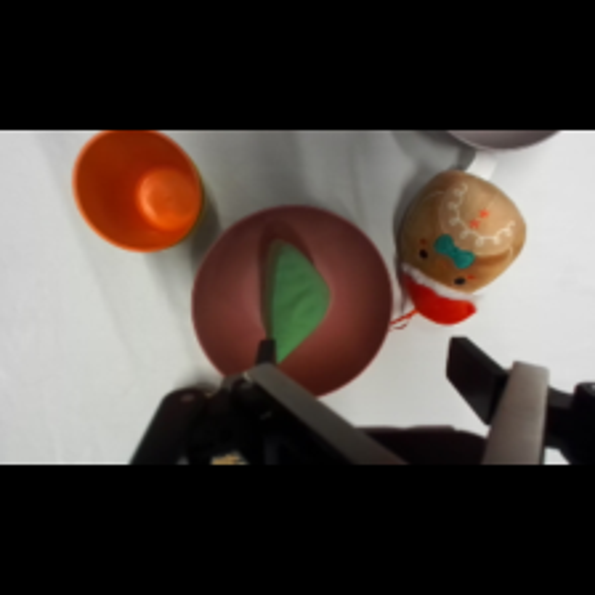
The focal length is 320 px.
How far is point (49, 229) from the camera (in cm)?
30.0
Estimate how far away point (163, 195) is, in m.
0.290
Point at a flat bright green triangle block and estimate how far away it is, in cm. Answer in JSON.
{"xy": [296, 304], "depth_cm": 31.2}
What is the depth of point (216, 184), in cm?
30.6
